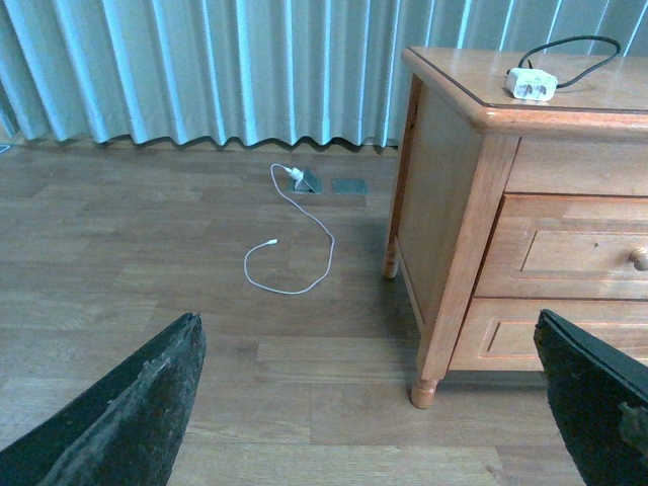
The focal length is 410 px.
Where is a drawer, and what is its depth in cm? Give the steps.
Location: (559, 247)
Edges: (490, 245), (634, 249)
Apparent size = sqrt((634 - 490)**2 + (249 - 245)**2) = 144 px
Real size ~ 18.0 cm
Distance = focal length * real size / apparent size = 410 * 18.0 / 144 = 51.2 cm
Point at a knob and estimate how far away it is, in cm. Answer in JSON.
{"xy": [640, 255], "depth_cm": 48.8}
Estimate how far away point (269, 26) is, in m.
1.47
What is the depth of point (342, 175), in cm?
151.6
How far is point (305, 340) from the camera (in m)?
0.82
